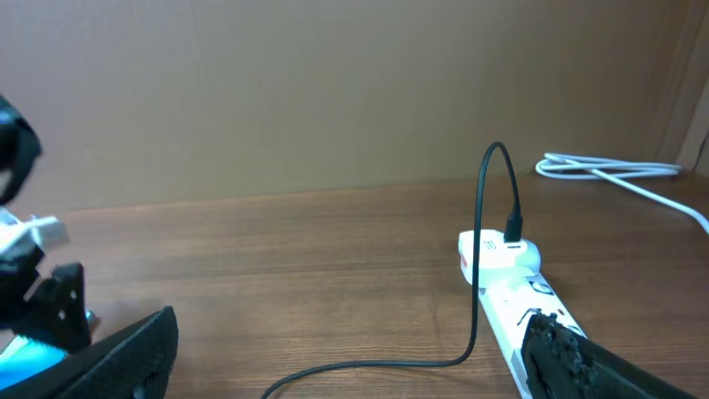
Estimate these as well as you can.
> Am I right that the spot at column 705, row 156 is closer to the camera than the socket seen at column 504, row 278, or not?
no
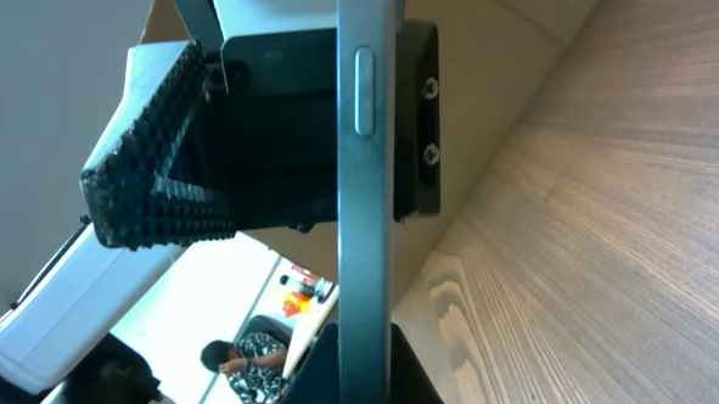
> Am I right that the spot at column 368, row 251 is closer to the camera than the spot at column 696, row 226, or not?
yes
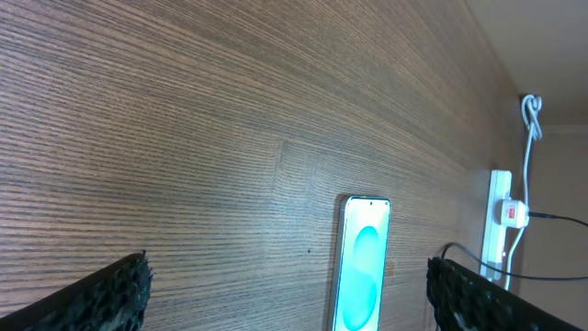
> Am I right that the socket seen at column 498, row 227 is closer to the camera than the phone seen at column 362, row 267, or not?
no
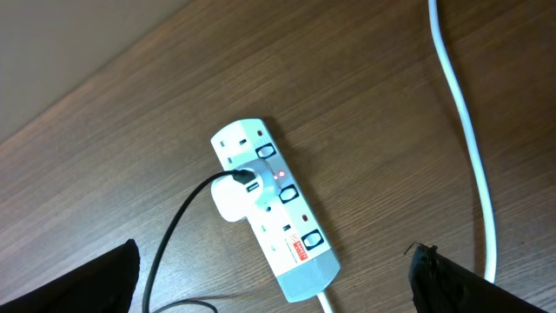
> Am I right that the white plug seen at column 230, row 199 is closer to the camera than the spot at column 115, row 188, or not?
yes
